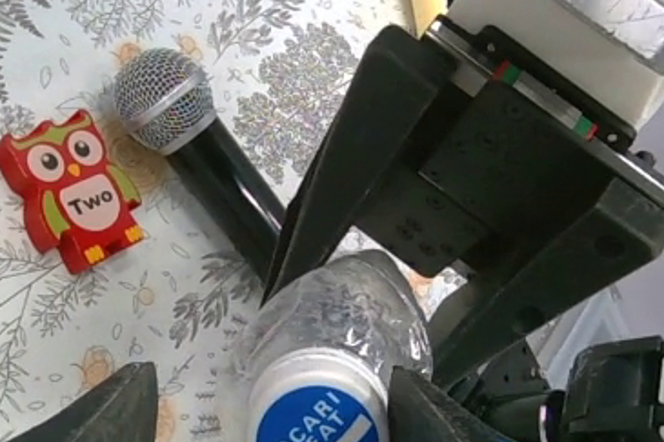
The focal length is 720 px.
1. Hooking the microphone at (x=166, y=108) and towing it leftward across the picture would take it which way, toward the centre or away from the centre?
away from the centre
2. Suppose I mirror this picture across its vertical axis. Would the red owl block at (x=80, y=199) then appear on the left or right?
right
3. Relative to the red owl block at (x=80, y=199), is the camera's pointing error a leftward one?
no
